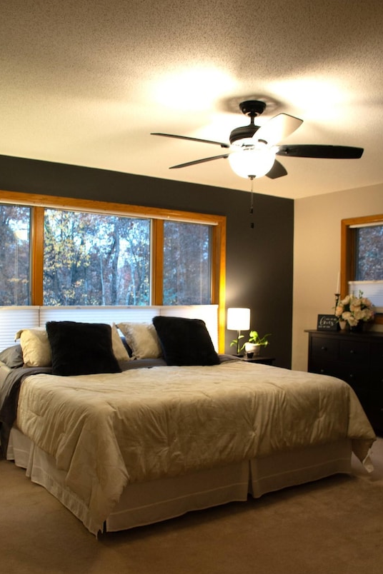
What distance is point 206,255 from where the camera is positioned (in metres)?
6.08

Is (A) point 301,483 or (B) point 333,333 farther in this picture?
(B) point 333,333

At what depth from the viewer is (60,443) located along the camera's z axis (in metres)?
2.97

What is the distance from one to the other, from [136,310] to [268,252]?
1.91 metres

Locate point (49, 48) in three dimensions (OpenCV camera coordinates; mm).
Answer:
(-695, -1170, 2680)

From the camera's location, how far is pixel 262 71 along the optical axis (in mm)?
2889

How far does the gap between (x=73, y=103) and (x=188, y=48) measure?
44.2 inches

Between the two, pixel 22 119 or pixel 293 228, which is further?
pixel 293 228

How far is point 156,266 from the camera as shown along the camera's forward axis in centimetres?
563

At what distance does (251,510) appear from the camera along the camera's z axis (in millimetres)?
3193

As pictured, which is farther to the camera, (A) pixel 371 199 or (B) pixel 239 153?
(A) pixel 371 199

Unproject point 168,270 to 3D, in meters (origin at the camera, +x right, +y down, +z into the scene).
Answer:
(-0.24, -0.18, 5.76)

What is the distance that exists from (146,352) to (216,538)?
2057 millimetres

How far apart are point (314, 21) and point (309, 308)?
440cm

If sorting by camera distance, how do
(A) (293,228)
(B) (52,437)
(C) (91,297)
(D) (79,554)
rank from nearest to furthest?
(D) (79,554) → (B) (52,437) → (C) (91,297) → (A) (293,228)

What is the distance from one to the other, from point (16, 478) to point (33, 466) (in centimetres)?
17

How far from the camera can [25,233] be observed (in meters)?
4.91

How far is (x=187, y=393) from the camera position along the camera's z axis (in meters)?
3.25

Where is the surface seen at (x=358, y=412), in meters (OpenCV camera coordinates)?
(1.17, 0.88, 3.74)

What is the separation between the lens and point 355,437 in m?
3.71

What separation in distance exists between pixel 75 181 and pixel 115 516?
129 inches

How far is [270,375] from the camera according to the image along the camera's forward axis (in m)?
3.93

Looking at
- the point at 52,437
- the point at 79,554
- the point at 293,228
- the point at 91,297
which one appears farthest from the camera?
the point at 293,228
